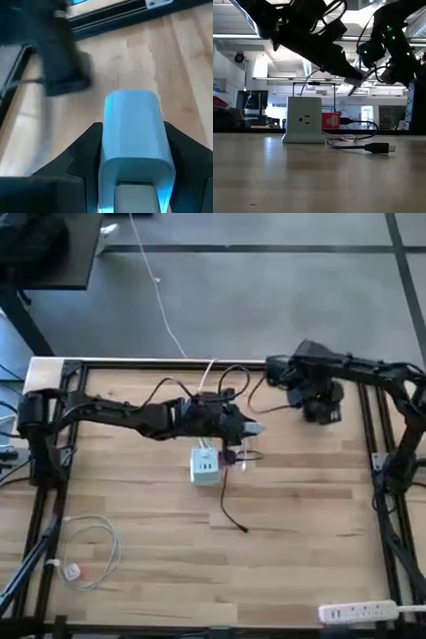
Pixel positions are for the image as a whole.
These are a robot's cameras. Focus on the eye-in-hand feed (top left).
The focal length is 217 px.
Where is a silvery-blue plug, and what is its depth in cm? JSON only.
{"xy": [132, 123], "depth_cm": 8.3}
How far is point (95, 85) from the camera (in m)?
0.359
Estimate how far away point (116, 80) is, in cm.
34.9
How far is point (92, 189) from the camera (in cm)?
7.6
